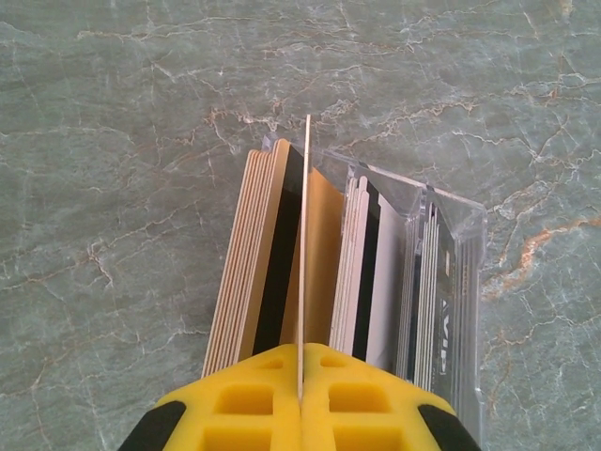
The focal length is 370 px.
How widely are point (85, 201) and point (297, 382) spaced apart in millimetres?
147

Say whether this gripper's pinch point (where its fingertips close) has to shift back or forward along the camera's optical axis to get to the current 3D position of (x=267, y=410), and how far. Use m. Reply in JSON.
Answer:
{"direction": "back", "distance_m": 0.022}

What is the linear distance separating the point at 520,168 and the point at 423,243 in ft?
0.417

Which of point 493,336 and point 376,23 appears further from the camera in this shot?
point 376,23

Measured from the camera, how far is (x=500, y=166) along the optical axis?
0.222 m

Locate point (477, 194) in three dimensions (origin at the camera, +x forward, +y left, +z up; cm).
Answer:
(21.4, -10.6, 1.9)

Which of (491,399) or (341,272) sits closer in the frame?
(341,272)

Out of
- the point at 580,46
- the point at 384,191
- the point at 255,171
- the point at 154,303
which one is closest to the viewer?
the point at 255,171

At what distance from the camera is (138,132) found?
0.185 metres

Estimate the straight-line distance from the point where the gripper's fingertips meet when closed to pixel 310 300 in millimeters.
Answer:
31

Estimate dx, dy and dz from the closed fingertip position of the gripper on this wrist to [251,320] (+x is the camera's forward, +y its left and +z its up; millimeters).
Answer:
(12, 14, 8)

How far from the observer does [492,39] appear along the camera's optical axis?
249 mm

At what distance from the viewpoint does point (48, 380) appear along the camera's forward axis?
150 millimetres

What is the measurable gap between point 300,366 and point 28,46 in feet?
0.702

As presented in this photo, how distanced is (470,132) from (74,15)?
233 mm

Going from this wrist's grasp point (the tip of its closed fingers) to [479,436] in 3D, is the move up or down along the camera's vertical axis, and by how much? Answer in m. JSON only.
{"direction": "down", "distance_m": 0.067}

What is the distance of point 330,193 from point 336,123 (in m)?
0.084

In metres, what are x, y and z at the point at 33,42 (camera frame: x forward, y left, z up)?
(0.187, 0.134, 0.094)

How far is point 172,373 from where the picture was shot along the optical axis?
16.0cm

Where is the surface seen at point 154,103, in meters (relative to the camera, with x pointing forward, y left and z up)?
(0.190, 0.073, 0.063)

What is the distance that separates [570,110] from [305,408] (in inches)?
11.06

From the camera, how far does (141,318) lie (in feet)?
0.535

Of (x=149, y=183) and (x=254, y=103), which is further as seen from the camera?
(x=254, y=103)

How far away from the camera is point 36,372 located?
0.150m

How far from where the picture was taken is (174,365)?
161 mm

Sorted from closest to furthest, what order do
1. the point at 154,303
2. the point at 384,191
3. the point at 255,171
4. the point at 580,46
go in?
the point at 255,171
the point at 384,191
the point at 154,303
the point at 580,46

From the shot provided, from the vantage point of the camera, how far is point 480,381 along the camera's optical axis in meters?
0.185
